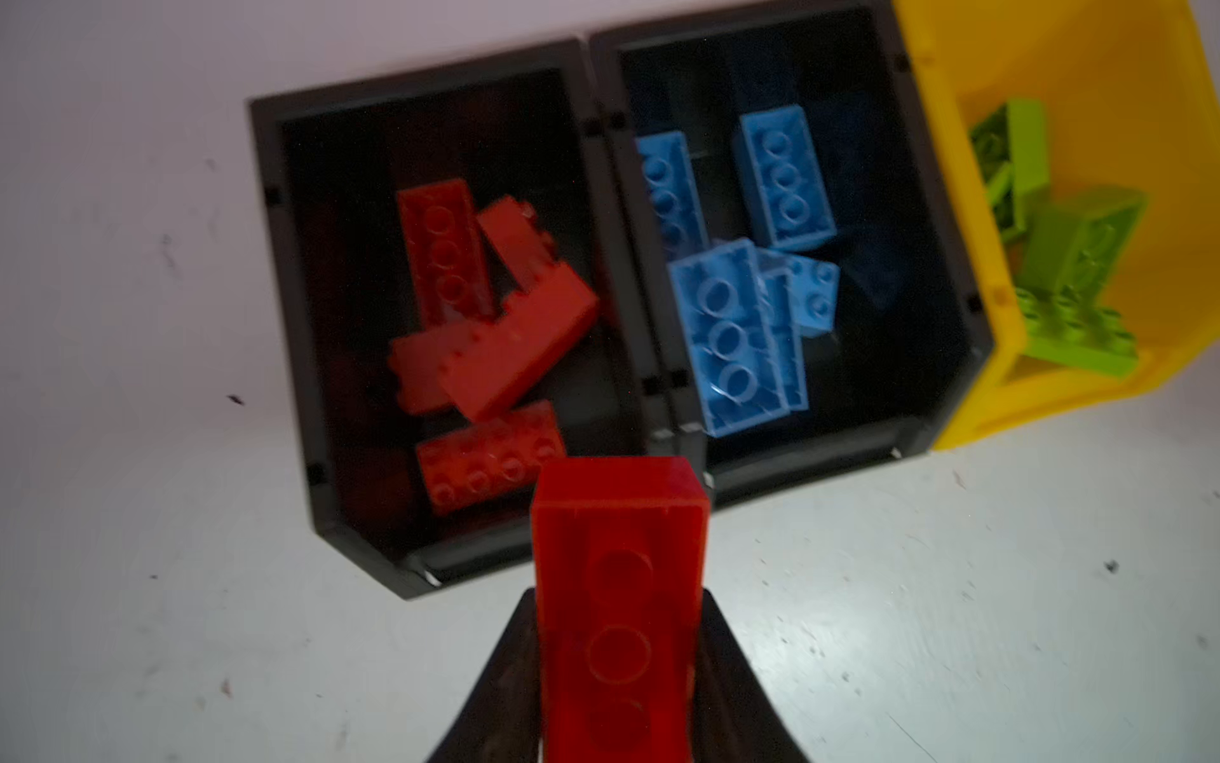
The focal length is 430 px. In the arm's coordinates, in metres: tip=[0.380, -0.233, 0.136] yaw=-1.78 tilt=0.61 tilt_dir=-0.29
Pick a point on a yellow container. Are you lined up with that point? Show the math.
Yellow container: at (1057, 53)
Where the gripper would land if lowered straight down: (609, 622)
Offset right in the picture ≈ 0.221 m
Offset up in the picture ≈ 0.211 m
Picture right, in the arm's axes = (cos(yaw), sin(yaw)) = (cos(-1.78), sin(-1.78)) = (-0.208, -0.978)
Picture up, in the arm's axes = (-sin(yaw), cos(yaw)) = (0.978, -0.208)
Move = offset right · picture right + offset up · picture up = 0.221 · (-0.208, -0.978) + 0.211 · (0.978, -0.208) = (0.160, -0.260) m
New position = tip + move = (0.380, -0.233) + (0.160, -0.260) = (0.540, -0.493) m
Distance to move = √(0.160² + (-0.260)²) = 0.305 m
Lined up (within 0.02 m)? 0.305 ≥ 0.02, so no
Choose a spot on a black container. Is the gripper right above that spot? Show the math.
Black container: at (297, 264)
Where the gripper would land if lowered straight down: (609, 622)
Offset right in the picture ≈ -0.102 m
Offset up in the picture ≈ 0.093 m
Picture right, in the arm's axes = (cos(yaw), sin(yaw)) = (cos(-1.78), sin(-1.78)) = (-0.208, -0.978)
Picture up, in the arm's axes = (-sin(yaw), cos(yaw)) = (0.978, -0.208)
Move = offset right · picture right + offset up · picture up = -0.102 · (-0.208, -0.978) + 0.093 · (0.978, -0.208) = (0.112, 0.080) m
New position = tip + move = (0.380, -0.233) + (0.112, 0.080) = (0.492, -0.153) m
Distance to move = √(0.112² + 0.080²) = 0.138 m
Lined up (within 0.02 m)? 0.138 ≥ 0.02, so no
